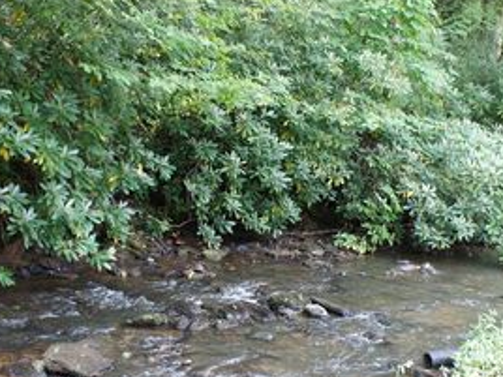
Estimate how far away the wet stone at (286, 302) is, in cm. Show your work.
Edges: (266, 305), (303, 302)
True span ~ 36.9 cm
Span in the image = sqrt((303 - 266)**2 + (305 - 302)**2) = 37 px
Focal length ~ 640 px
Depth = focal length * true span / span in the image = 640 * 36.9 / 37 = 638.3 cm
